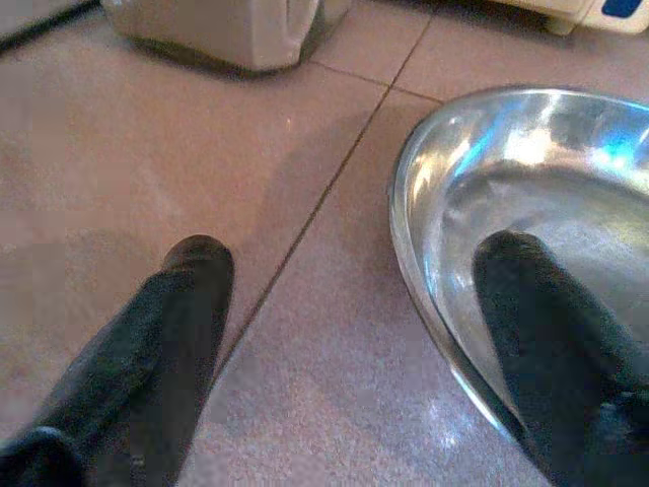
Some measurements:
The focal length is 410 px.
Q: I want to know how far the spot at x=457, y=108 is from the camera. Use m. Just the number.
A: 0.161
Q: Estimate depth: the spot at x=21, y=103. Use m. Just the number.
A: 0.191
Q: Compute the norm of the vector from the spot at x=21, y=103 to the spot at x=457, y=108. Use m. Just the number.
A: 0.199
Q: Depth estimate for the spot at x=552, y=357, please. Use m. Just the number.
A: 0.069
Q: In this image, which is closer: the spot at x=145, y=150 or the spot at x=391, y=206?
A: spot at x=391, y=206
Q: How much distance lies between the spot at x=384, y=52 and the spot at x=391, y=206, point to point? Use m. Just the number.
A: 0.165
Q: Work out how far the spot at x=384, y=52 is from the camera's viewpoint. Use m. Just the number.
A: 0.250
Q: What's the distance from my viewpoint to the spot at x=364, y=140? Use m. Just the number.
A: 0.196
